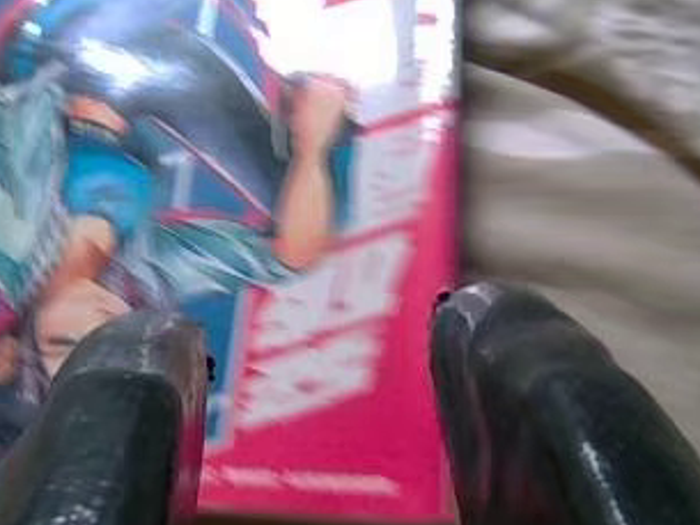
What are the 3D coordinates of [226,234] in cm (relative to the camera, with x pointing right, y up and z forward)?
(-3.3, 0.7, 23.8)

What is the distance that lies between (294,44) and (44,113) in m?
0.074

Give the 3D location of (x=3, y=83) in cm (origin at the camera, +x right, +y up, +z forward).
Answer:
(-10.1, 5.2, 26.5)

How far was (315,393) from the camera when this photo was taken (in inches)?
8.54

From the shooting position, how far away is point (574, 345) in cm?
8.0

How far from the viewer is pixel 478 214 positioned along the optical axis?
0.240 meters

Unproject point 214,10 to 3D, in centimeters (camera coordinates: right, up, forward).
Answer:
(-4.0, 7.3, 27.1)

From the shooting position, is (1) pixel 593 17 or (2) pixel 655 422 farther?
(1) pixel 593 17

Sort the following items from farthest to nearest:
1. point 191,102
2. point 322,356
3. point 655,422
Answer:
point 191,102
point 322,356
point 655,422

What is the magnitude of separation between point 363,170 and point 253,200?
30 mm

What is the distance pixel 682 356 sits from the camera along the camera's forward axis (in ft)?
0.717

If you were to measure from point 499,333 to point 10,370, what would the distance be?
17.1cm

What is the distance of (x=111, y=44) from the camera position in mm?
269

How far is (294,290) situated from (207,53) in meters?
0.080

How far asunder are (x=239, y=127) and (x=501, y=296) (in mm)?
170

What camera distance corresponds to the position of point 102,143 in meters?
0.256

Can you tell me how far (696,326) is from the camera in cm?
22.2

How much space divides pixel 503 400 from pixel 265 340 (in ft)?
0.496

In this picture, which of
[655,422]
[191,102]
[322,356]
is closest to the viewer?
[655,422]

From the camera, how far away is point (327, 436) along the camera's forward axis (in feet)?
0.693

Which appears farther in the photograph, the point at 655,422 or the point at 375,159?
the point at 375,159

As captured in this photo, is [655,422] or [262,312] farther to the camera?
[262,312]

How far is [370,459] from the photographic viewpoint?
208 millimetres
